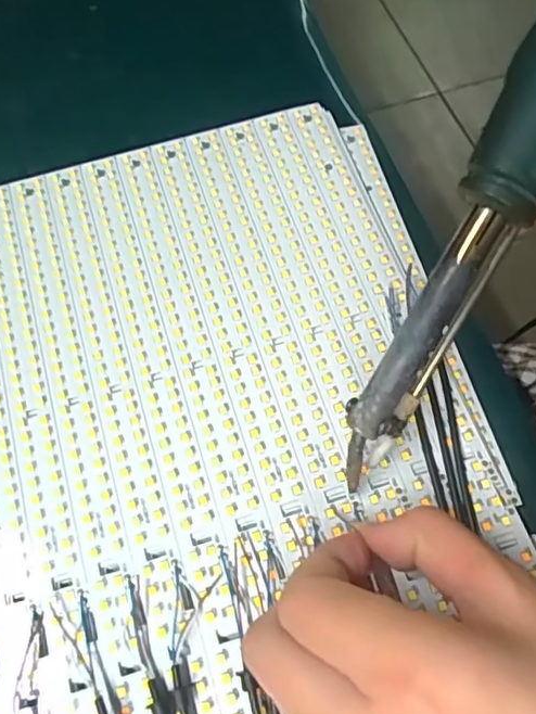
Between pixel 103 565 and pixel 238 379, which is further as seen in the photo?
pixel 238 379

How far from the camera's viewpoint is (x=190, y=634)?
217 millimetres

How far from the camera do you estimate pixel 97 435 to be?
25.2cm

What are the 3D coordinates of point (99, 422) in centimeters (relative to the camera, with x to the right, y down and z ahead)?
(-7.0, 2.7, 25.4)

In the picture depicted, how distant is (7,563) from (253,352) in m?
0.129

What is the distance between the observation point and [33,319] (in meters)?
0.276

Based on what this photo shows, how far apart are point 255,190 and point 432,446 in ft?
0.486

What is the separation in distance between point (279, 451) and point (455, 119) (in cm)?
124.8

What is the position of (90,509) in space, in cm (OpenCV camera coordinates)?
(-7.0, 6.0, 23.8)

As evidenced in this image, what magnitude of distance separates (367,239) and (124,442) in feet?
0.473

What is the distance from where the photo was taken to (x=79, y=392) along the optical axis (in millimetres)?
260

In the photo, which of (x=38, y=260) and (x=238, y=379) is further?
(x=38, y=260)

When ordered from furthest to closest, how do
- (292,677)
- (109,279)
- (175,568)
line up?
(109,279) > (175,568) > (292,677)

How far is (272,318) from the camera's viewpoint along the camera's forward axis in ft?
0.902

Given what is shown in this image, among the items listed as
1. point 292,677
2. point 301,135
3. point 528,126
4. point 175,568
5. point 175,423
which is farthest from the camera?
point 301,135

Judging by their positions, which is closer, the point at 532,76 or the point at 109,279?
the point at 532,76

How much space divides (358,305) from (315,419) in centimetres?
5.7

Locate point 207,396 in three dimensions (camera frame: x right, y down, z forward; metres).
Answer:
(-0.025, 0.017, 0.259)

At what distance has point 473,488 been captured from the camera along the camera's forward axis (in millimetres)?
241

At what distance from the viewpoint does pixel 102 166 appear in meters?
0.312

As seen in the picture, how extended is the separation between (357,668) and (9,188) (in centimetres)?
26.8

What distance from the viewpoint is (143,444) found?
250 millimetres

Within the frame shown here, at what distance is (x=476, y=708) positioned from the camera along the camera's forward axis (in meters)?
0.149
